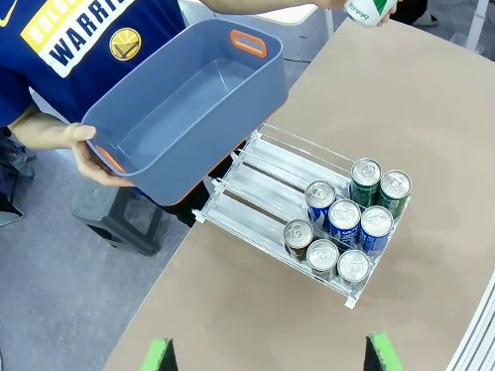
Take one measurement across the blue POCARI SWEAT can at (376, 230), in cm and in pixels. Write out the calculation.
Actual span ≈ 5.0 cm
Edges: (360, 230), (391, 230)
Apparent span = 391 − 360 = 31 px
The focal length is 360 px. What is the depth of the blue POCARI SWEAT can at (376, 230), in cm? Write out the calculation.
Distance = focal length × actual span / apparent span = 360 × 5.0 / 31 = 58.1 cm
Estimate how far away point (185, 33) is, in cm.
50.9
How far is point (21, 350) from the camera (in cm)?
171.1
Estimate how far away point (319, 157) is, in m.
0.76
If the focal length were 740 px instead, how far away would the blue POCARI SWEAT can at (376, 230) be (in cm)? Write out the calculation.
Distance = focal length × actual span / apparent span = 740 × 5.0 / 31 = 119.4 cm
